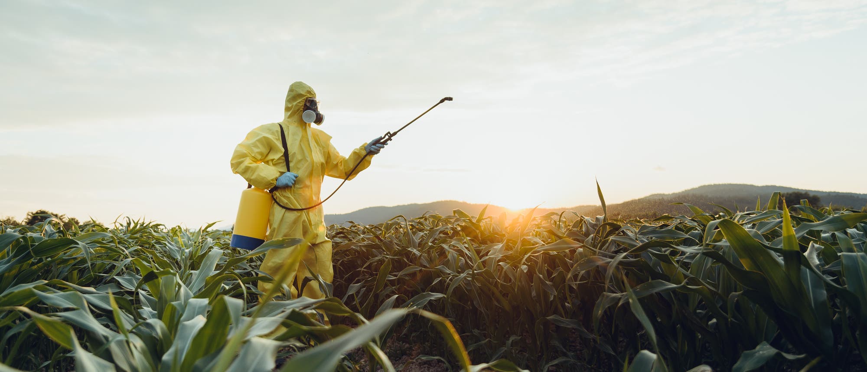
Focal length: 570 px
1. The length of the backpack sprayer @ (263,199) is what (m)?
Looks like 1.62 m.
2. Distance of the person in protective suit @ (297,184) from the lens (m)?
3.60 m, roughly.
